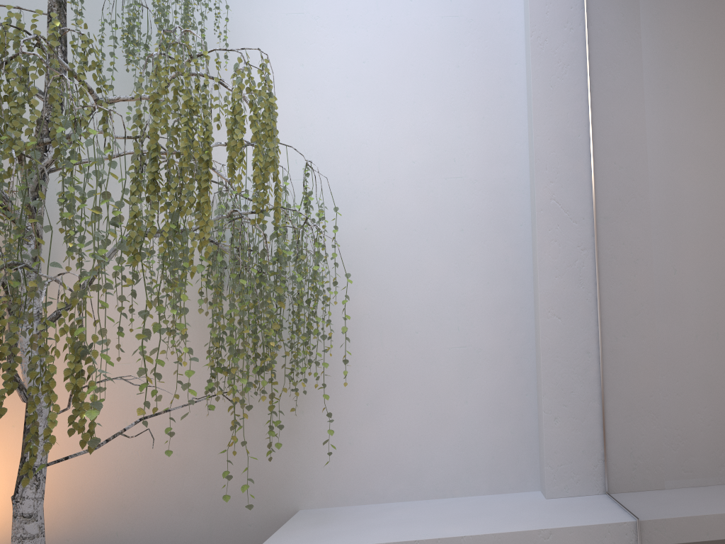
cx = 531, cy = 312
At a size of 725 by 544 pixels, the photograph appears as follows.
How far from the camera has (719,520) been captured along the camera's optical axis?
1604mm

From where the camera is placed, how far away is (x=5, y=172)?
5.10ft

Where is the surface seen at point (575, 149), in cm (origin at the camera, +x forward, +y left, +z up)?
(298, -21, 82)

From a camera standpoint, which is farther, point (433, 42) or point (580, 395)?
point (433, 42)

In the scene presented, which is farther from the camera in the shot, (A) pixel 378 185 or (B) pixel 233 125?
(A) pixel 378 185

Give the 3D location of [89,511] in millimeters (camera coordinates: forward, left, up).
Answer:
(2738, 2009, -917)

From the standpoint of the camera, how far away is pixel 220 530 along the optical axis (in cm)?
280

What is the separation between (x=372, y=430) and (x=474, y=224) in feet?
3.75

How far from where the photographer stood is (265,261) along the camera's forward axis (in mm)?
2299

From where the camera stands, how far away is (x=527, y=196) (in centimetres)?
312

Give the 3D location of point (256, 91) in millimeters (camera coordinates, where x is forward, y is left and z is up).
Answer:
(1880, 877, 696)

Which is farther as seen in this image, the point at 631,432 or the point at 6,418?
the point at 6,418

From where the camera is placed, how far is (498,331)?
3.04m

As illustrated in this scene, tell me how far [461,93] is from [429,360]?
4.61 feet

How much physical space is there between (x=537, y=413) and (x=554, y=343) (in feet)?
1.30

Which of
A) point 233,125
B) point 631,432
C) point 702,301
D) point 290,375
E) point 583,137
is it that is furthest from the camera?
point 583,137

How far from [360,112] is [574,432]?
1.96 m

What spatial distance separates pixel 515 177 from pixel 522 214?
20cm

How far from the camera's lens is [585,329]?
2.90 metres

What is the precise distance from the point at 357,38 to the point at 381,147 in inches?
23.4

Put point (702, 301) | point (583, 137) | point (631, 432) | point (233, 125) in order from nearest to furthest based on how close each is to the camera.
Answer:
point (702, 301)
point (233, 125)
point (631, 432)
point (583, 137)

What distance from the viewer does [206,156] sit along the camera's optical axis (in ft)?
6.11

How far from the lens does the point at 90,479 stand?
275cm
